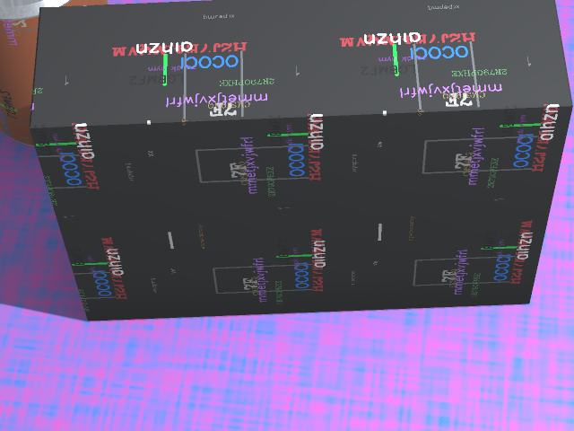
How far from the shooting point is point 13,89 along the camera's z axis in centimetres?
71.5

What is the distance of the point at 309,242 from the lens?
646mm

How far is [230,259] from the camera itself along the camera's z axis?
657 millimetres

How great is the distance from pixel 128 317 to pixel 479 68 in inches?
8.81

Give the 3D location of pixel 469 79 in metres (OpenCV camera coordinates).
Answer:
(0.073, -0.054, 0.574)

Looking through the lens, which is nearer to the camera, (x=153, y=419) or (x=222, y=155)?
(x=222, y=155)

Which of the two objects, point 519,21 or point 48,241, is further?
point 48,241

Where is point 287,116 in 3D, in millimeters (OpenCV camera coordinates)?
(0, -39, 568)

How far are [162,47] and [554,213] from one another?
0.241 metres

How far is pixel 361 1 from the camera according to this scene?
598mm

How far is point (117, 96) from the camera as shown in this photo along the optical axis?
57.5cm

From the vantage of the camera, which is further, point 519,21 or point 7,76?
point 7,76

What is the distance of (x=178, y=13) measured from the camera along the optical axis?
59.8 centimetres

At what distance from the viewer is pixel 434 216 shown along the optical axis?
24.83 inches

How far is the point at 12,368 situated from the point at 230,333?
0.105 m

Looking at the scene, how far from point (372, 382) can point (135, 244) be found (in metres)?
0.131

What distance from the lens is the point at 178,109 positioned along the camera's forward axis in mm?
571
